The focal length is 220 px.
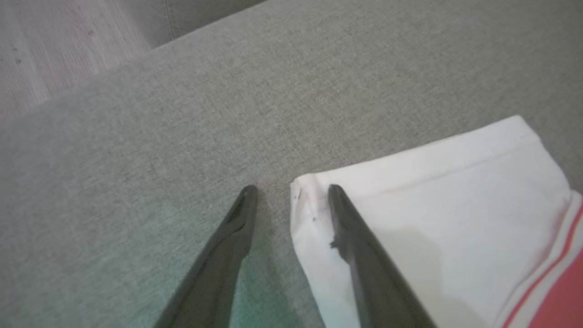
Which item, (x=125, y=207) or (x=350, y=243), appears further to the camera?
(x=125, y=207)

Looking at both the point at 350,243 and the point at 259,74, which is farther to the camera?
the point at 259,74

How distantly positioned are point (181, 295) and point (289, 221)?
53mm

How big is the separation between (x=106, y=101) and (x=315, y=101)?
107 mm

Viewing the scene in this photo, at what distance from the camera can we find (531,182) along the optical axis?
11.3 centimetres

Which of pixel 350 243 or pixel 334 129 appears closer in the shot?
pixel 350 243

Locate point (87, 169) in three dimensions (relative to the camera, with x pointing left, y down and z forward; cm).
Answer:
(9.5, -0.2, 10.0)

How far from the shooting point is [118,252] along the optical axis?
93mm

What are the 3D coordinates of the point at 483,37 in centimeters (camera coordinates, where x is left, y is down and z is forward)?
(-12.3, -8.7, 13.5)

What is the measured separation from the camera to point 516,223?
10.6 centimetres

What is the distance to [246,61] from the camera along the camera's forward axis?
119 millimetres

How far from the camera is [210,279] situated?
0.063 metres

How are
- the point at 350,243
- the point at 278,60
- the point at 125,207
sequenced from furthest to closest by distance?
the point at 278,60 → the point at 125,207 → the point at 350,243

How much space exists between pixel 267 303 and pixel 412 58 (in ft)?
0.488

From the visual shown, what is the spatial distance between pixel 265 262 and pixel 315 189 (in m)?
0.040

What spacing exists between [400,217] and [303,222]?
4.7 cm

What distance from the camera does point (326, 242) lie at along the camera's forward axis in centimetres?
9.8

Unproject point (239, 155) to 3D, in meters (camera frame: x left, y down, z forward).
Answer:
(0.025, -0.008, 0.106)

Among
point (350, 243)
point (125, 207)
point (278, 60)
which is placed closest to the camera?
point (350, 243)

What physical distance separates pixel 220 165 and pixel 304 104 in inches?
2.05

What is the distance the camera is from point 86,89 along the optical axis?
11.2 centimetres

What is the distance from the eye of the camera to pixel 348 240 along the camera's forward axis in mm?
77

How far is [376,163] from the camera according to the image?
11.0 centimetres
